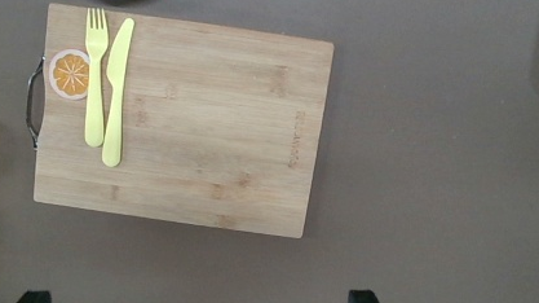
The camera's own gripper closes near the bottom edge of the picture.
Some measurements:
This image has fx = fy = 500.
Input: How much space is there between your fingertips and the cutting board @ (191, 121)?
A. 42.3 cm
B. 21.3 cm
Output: A. 42.3 cm
